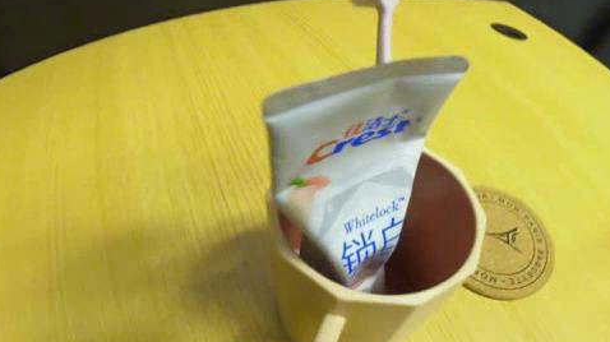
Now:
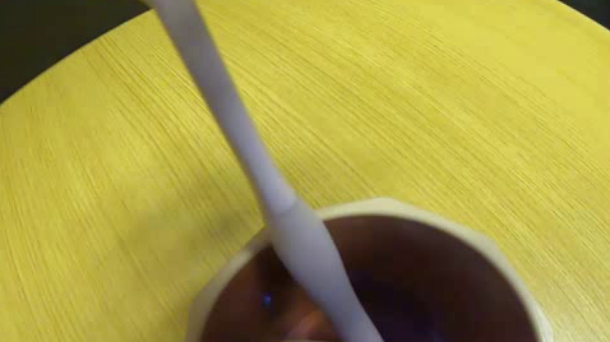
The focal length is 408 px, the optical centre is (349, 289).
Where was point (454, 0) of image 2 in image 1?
[553, 62]
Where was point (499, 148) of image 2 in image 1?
[576, 151]
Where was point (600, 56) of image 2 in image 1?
out of view
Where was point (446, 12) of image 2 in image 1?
[547, 67]
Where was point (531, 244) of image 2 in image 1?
[594, 206]
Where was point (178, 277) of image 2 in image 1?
hidden
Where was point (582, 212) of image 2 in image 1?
out of view
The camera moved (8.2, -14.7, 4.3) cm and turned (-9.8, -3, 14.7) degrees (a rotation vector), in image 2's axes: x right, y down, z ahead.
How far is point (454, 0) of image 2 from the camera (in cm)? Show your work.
In image 1: (553, 62)
Lens distortion: too large to triangulate
Depth ~ 27.8 cm
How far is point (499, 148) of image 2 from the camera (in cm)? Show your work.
In image 1: (576, 151)
Lens distortion: too large to triangulate
Depth ~ 23.1 cm
